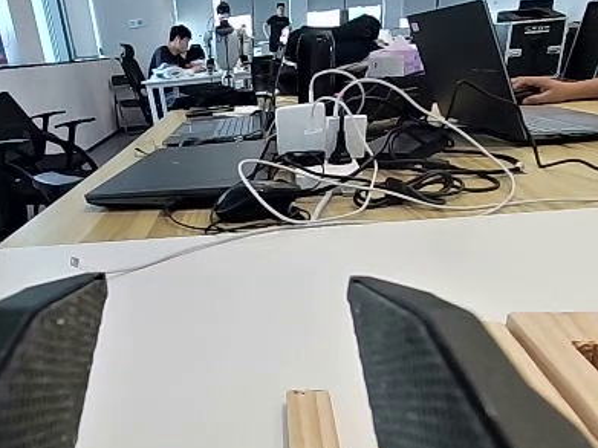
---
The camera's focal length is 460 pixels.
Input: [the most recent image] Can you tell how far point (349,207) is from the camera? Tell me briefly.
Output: Estimated at 0.595m.
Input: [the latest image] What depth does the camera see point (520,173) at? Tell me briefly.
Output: It's about 0.713m away.
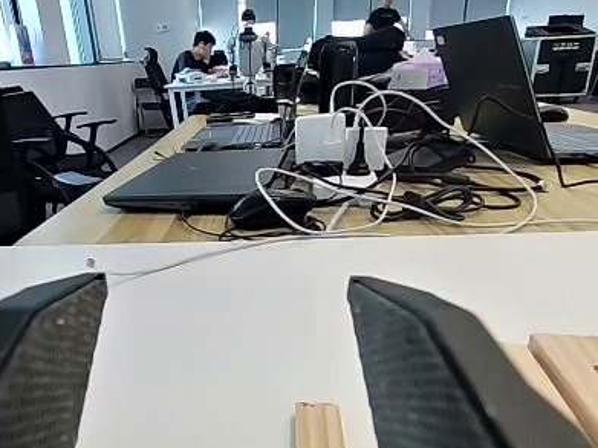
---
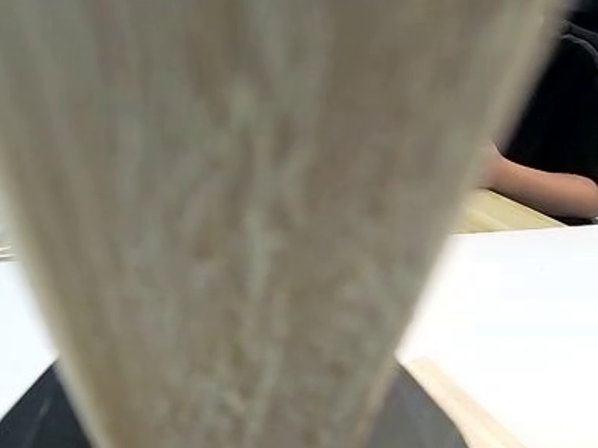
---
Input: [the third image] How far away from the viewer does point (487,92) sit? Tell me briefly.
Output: Looks like 0.040m.
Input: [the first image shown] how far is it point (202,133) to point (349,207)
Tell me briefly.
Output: Around 0.670m, point to point.
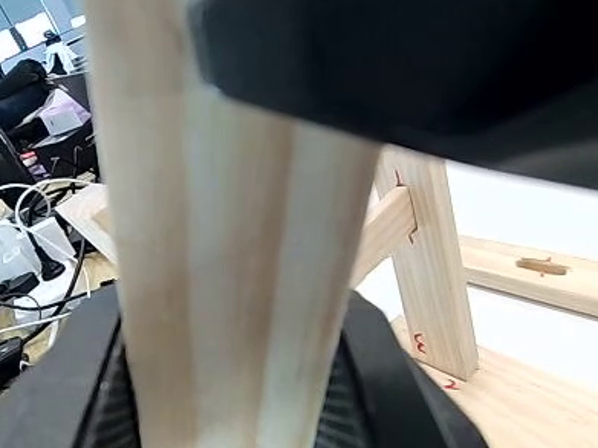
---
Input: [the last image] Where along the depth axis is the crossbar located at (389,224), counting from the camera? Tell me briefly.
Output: I'd estimate 0.260m.
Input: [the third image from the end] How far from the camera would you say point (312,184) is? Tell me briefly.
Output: The camera is 0.685m from point (312,184).
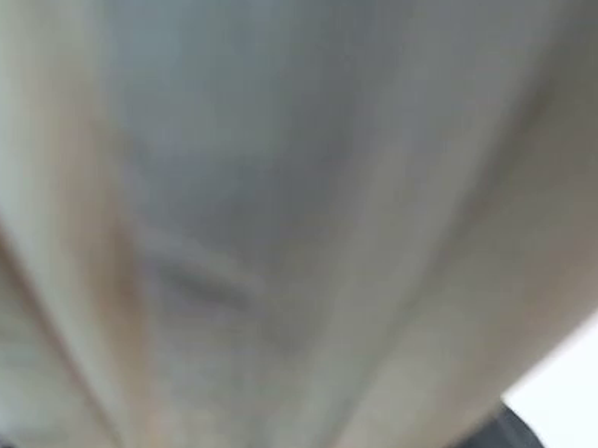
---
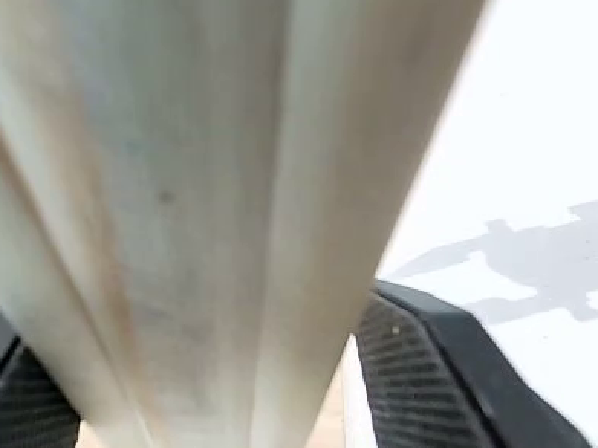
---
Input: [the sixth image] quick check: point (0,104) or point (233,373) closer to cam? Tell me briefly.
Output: Point (0,104) is nearer the lens.
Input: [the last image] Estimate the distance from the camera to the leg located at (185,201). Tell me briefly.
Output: About 0.044m from the camera.
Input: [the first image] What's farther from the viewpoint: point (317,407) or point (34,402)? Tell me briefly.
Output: That would be point (317,407).
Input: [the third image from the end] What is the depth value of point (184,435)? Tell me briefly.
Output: 0.070m or so.
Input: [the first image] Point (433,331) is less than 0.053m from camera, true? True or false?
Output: False
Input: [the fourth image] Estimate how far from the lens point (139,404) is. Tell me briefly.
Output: 0.066m, roughly.
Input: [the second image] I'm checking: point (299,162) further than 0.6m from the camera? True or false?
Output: True
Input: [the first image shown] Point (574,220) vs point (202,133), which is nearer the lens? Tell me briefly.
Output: The nearer one is point (574,220).
